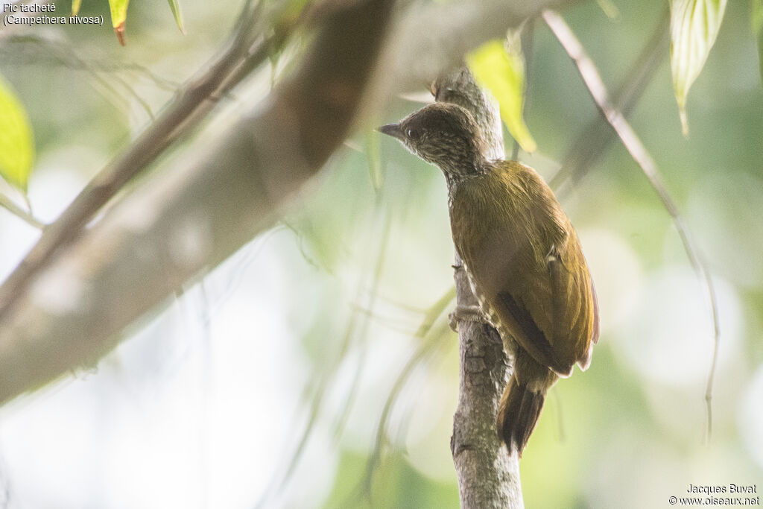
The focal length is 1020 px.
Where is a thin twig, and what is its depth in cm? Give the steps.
Position in the image: (646, 168)
Edge pixels: (548, 10), (710, 434)
Apparent span = sqrt((710 - 548)^2 + (434 - 10)^2) = 454 px
Physical span: about 17.4 cm
Depth = focal length * physical span / apparent span = 1020 * 17.4 / 454 = 39.1 cm
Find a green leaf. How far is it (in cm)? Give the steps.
Position in the image: (504, 84)
Edge pixels: (489, 41), (529, 151)
Apparent span = sqrt((529 - 489)^2 + (151 - 41)^2) = 117 px
Physical span: about 4.3 cm
Depth = focal length * physical span / apparent span = 1020 * 4.3 / 117 = 37.5 cm
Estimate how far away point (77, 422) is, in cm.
33.2
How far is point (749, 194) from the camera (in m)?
0.426
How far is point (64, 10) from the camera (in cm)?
39.6
